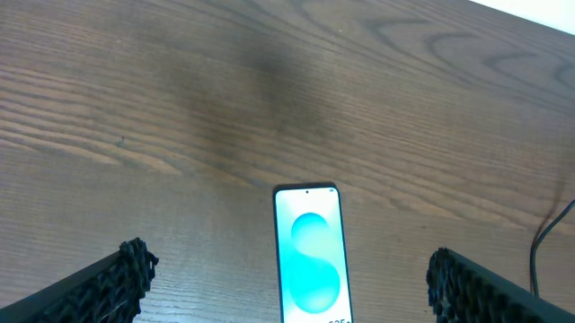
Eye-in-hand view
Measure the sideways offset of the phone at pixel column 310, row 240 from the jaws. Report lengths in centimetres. right: 2.2
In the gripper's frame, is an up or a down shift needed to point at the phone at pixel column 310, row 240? down
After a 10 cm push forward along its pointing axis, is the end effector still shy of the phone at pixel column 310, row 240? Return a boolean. True
